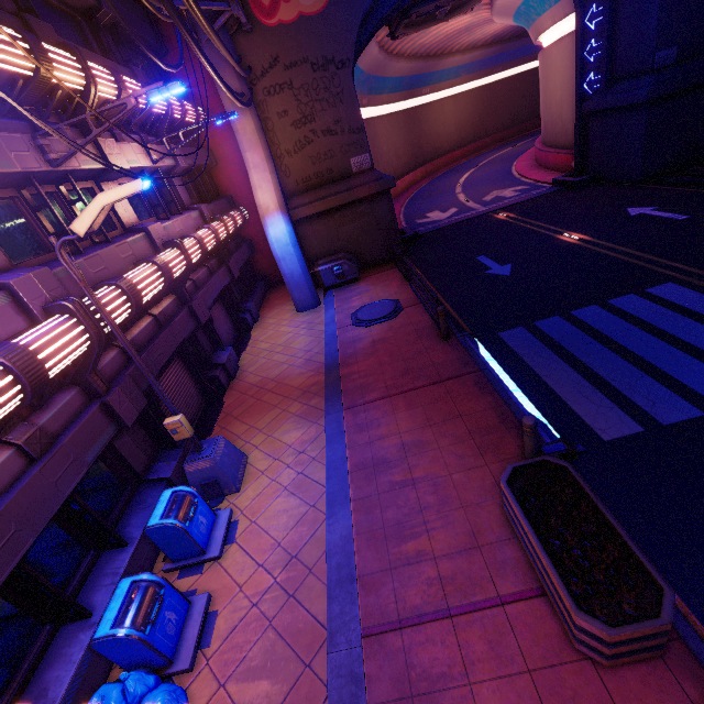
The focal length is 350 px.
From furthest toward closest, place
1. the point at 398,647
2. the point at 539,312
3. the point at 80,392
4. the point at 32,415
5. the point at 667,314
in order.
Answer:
the point at 539,312 > the point at 667,314 > the point at 80,392 > the point at 32,415 > the point at 398,647

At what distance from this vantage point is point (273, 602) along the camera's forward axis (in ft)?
18.4

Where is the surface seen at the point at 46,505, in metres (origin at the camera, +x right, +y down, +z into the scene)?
(-4.55, 2.29, 5.24)

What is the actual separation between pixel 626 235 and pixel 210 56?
17.3 m

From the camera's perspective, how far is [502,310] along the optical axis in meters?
11.5

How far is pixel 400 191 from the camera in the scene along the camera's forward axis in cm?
3878

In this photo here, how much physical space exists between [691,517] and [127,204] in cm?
1424

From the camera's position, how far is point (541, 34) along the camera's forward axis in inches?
972

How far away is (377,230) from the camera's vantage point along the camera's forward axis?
18.2 metres

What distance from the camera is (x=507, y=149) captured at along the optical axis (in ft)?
146

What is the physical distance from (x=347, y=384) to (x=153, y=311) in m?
5.75

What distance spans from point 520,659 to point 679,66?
24071 millimetres

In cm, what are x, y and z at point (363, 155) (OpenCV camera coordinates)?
(55, -940, 1686)

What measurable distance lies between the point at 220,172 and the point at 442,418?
58.1ft

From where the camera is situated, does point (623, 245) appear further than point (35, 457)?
Yes

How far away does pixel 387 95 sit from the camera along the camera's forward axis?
35.8 meters

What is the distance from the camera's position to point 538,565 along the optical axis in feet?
15.0

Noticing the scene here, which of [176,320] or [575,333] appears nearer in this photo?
[575,333]

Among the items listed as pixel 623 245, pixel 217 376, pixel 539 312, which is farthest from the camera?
pixel 623 245

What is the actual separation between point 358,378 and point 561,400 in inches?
201

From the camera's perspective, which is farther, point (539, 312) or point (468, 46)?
point (468, 46)

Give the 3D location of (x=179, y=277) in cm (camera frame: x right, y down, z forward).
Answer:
(-521, -225, 1066)

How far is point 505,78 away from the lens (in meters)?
49.4
